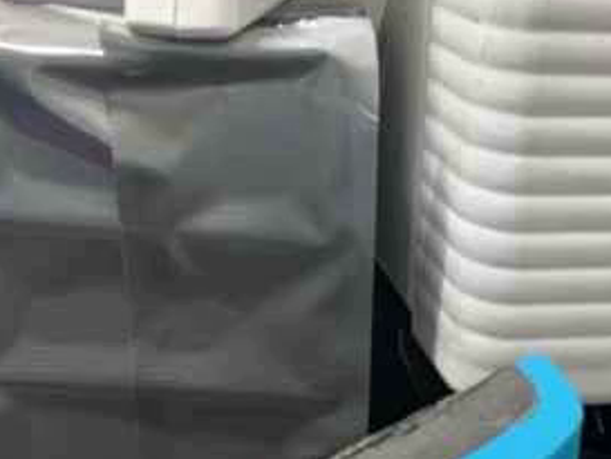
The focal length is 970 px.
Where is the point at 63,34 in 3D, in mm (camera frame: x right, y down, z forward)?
(-49, -40, 210)

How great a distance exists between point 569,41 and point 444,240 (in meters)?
0.050

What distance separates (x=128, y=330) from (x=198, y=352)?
0.016 meters

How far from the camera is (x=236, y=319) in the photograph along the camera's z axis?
220 mm

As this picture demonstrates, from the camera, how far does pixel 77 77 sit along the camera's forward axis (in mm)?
205

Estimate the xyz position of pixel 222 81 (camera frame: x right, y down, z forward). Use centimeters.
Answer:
(-1.6, -3.0, 20.2)

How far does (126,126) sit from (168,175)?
13 mm

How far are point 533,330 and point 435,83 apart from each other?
5.7cm

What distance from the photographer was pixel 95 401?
9.17 inches

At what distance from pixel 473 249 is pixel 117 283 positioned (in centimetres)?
7.9

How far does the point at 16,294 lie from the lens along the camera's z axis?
0.741 ft

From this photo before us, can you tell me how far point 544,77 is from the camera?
18.2 centimetres

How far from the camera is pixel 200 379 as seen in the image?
0.227 m

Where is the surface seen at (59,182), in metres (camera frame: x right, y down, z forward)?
(-0.052, -0.010, 0.214)

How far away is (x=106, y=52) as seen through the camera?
203 mm

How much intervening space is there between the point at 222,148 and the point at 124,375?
0.198ft

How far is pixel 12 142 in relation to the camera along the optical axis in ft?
0.699

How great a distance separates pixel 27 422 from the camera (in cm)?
23.8
